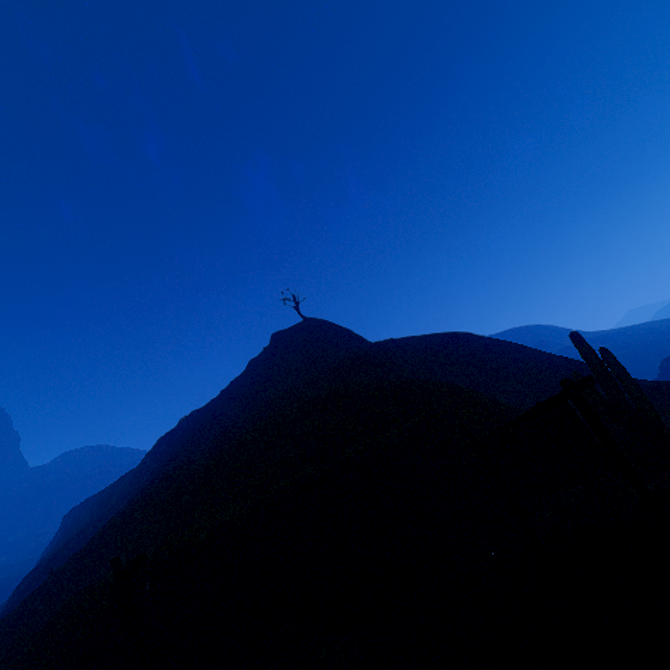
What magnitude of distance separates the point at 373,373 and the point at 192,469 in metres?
11.8

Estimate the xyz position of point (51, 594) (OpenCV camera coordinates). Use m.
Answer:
(-15.39, 14.10, 22.08)

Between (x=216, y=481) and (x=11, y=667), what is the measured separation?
912 cm

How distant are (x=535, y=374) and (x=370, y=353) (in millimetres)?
11456

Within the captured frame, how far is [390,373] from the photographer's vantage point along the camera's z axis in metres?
24.3

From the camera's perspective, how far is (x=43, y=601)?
72.5ft

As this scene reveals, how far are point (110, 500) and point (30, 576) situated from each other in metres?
11.9

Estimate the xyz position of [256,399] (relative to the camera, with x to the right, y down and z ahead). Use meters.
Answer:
(-6.61, 5.49, 36.47)

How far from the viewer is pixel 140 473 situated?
1972 inches

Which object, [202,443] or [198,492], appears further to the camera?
[202,443]

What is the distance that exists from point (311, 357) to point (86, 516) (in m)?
41.0

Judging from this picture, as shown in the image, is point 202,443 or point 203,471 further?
point 202,443

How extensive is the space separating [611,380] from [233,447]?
555 inches

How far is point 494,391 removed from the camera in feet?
93.1

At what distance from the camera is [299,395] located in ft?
83.3

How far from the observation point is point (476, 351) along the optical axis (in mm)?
34427

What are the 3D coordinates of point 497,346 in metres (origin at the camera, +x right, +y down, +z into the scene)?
(12.06, 1.07, 35.18)

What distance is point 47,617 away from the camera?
21.2 metres

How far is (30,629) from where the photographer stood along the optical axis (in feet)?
63.1

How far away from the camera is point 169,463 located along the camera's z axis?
1367 inches
